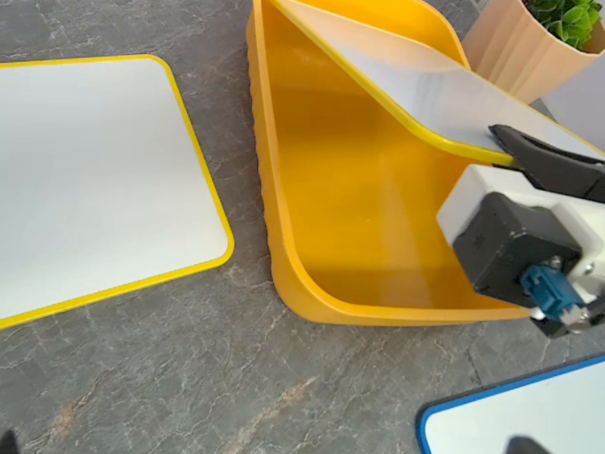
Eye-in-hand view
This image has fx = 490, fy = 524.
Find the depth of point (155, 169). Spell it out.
Forty-one centimetres.
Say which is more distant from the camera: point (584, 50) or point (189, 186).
Point (584, 50).
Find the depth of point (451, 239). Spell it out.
Nineteen centimetres.
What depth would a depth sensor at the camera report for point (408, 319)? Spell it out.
Thirty-six centimetres.
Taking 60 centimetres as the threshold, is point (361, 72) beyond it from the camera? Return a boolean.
False
